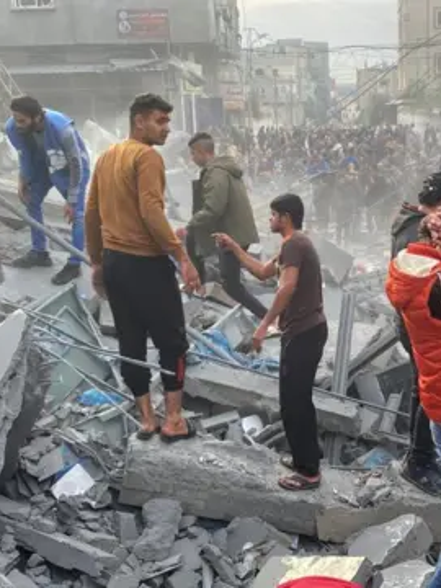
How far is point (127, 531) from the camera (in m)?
4.26
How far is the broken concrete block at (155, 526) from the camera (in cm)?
423.0
